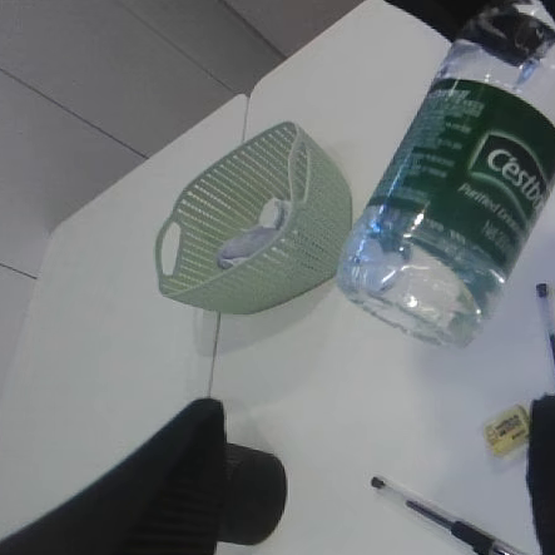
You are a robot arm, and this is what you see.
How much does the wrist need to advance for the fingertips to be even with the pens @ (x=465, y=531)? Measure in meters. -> About 0.223 m.
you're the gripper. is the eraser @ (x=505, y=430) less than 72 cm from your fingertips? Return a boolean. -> True
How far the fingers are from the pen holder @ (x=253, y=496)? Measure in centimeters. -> The fingertips are 43.9 cm from the pen holder @ (x=253, y=496).
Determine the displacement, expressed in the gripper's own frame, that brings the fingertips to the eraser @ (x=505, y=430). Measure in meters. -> In the end effector's own frame, reaching the eraser @ (x=505, y=430) takes a move of 0.092 m right, 0.174 m down and 0.253 m forward.
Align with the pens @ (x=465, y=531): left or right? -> Right, that's it.
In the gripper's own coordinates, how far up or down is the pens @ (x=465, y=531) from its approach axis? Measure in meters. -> For the arm to point straight at the pens @ (x=465, y=531), its up/down shift in gripper coordinates is 0.232 m down.
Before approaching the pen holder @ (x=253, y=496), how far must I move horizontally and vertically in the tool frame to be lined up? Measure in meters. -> The sideways and vertical offset from the gripper's axis to the pen holder @ (x=253, y=496) is 0.097 m left and 0.286 m down.
